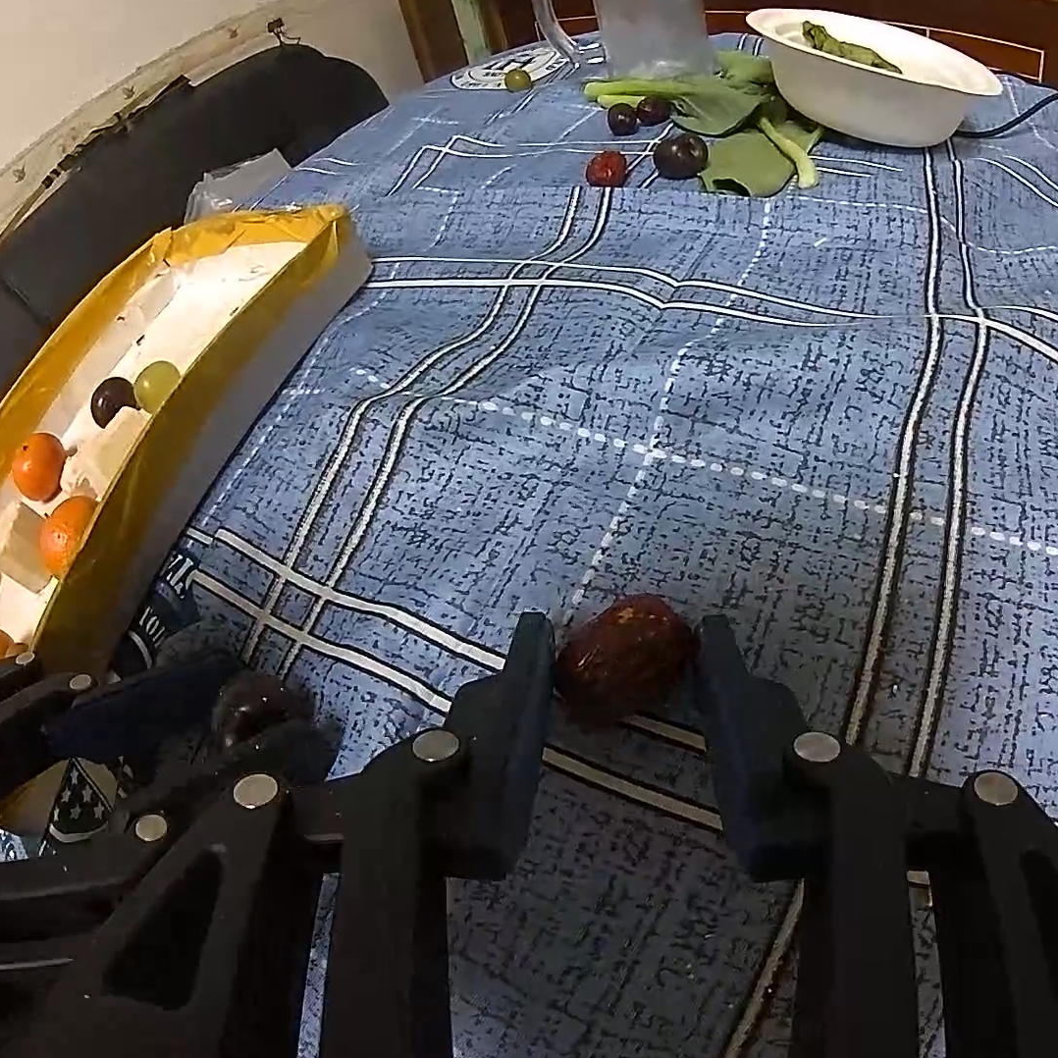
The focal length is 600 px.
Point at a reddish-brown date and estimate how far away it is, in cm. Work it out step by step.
Pixel: (623, 657)
Opposite edges: (562, 702), (687, 622)
Span in pixels = sqrt((687 - 562)^2 + (702 - 622)^2) = 148 px
Real span: about 3.1 cm
Distance = focal length * real span / span in pixels = 600 * 3.1 / 148 = 12.6 cm
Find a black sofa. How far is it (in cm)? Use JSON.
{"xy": [134, 188], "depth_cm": 74.0}
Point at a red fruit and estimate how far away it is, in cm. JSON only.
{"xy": [608, 167], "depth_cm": 27.6}
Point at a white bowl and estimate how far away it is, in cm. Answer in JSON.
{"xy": [880, 82], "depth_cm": 23.0}
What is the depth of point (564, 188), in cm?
28.2
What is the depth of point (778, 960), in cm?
8.4
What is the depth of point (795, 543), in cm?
14.3
